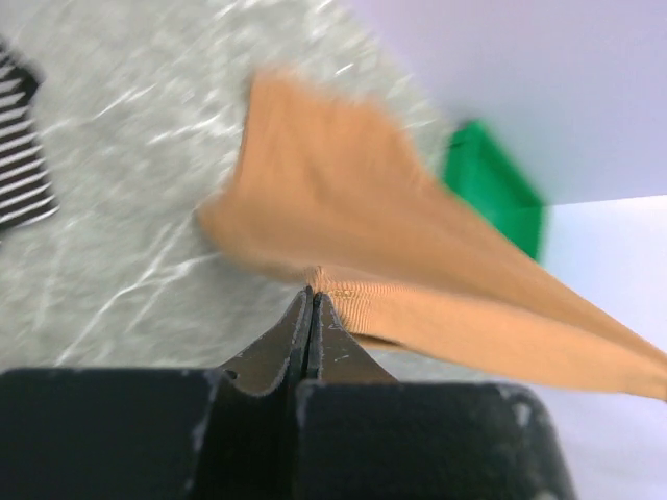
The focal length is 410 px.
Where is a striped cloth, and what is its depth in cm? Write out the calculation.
Location: (26, 198)
Edges: (28, 69), (28, 223)
Size in the image = 223 - 69 = 154 px
Physical size ~ 12.9 cm
Depth = focal length * physical size / size in the image = 410 * 12.9 / 154 = 34.3 cm
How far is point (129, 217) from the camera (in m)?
0.390
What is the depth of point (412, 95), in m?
0.706
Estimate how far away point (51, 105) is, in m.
0.349
